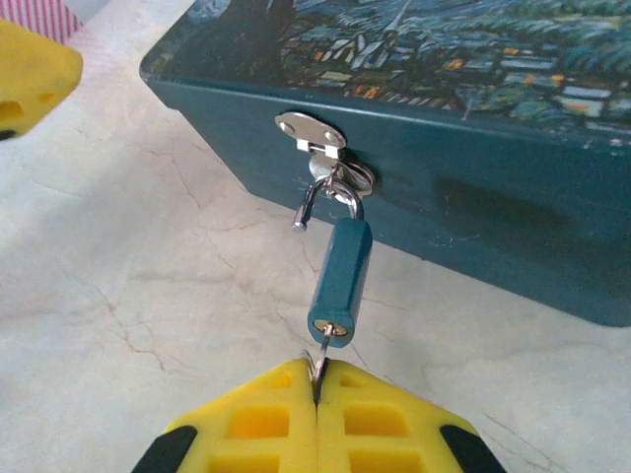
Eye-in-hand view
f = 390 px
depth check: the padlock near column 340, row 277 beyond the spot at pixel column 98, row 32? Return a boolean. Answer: false
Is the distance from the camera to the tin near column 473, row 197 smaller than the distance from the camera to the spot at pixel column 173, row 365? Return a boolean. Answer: true
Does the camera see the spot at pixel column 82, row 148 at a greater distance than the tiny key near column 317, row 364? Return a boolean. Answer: true
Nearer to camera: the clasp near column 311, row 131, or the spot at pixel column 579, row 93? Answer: the spot at pixel column 579, row 93
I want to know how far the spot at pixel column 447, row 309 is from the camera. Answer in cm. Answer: approximately 12.9 centimetres
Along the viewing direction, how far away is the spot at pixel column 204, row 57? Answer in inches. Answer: approximately 4.9 inches
